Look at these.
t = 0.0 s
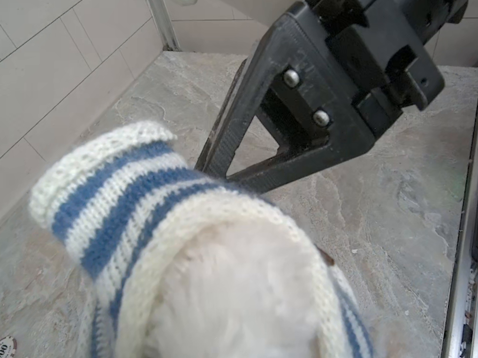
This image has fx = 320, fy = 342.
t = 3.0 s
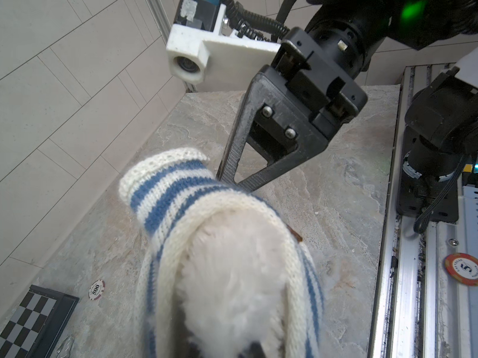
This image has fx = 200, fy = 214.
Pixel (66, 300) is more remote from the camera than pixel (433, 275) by 9.2 cm.
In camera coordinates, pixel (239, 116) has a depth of 14.3 cm.
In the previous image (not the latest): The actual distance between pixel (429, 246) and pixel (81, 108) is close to 72.1 cm.
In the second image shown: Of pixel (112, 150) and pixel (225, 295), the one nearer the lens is pixel (225, 295).
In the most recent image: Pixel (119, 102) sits 64.5 cm from the camera.
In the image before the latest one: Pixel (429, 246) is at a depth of 39.4 cm.
